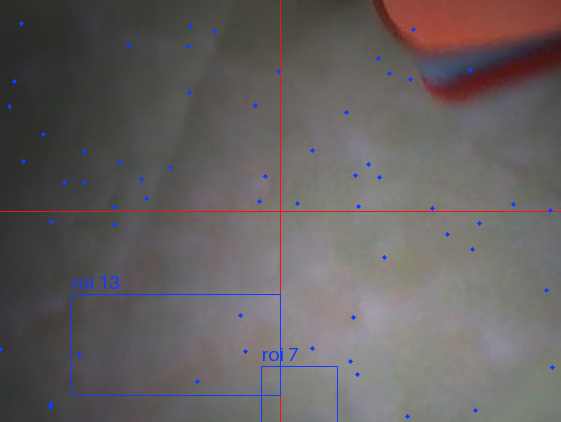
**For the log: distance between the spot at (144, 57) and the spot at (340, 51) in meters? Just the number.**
0.065

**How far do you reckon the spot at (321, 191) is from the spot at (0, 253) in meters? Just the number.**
0.142

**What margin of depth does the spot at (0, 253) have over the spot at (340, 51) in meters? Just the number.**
0.088

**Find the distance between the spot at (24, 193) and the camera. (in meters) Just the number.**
0.265

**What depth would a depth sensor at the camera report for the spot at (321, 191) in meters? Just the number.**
0.196

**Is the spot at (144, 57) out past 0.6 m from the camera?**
No.

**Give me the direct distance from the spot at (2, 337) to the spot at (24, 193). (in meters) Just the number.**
0.060

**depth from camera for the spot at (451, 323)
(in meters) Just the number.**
0.182

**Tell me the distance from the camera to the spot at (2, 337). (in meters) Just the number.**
0.283

